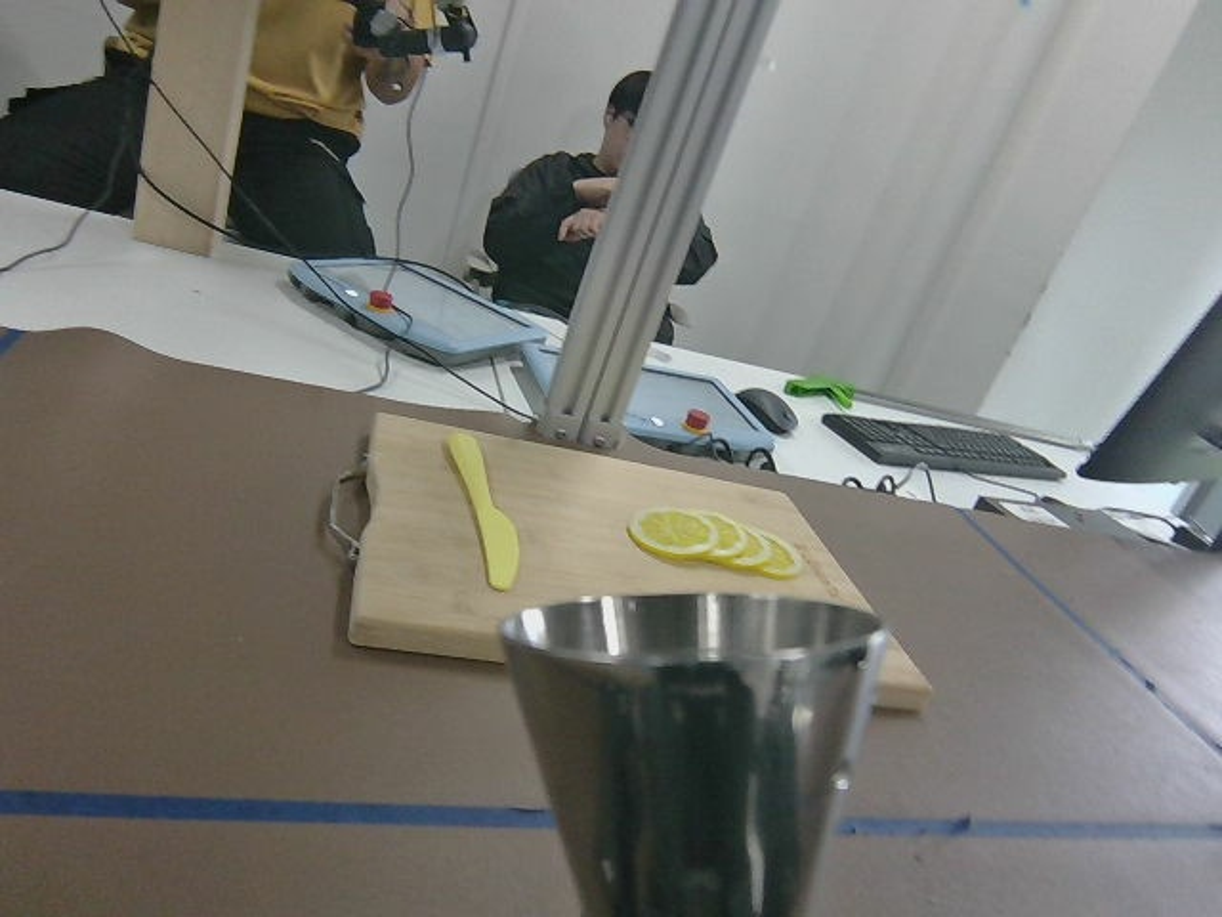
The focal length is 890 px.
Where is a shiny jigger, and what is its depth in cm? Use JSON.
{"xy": [697, 721], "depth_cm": 11.0}
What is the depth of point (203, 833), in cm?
31.0
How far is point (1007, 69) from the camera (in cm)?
253.2
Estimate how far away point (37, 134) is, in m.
1.24
